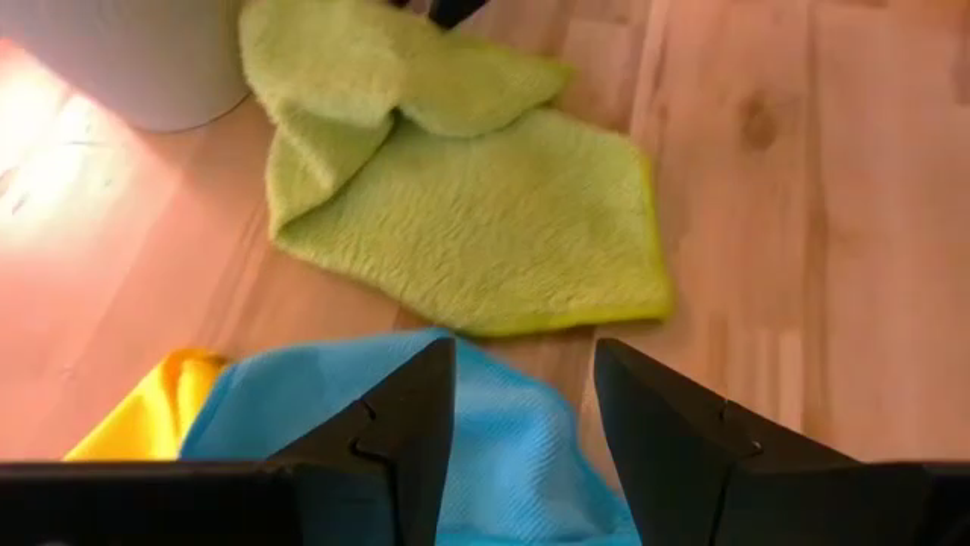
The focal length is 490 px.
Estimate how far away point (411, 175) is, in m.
0.24
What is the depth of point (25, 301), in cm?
22.6
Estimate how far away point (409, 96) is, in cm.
22.7
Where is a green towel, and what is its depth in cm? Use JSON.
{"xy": [456, 196], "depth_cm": 23.9}
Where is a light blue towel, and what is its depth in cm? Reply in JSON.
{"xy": [526, 493], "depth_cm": 17.7}
